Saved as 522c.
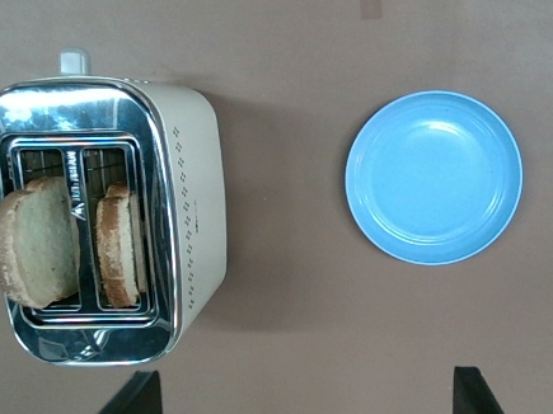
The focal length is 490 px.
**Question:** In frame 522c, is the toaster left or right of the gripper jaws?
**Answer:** left

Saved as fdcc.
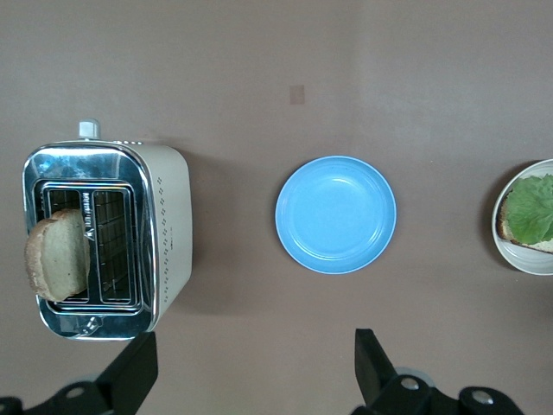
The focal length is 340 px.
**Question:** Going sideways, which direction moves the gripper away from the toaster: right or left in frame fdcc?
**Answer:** right

